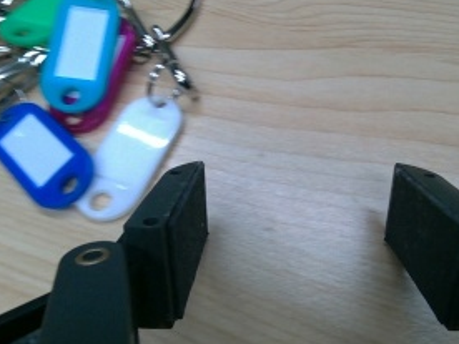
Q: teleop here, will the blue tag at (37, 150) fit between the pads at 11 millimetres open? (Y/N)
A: N
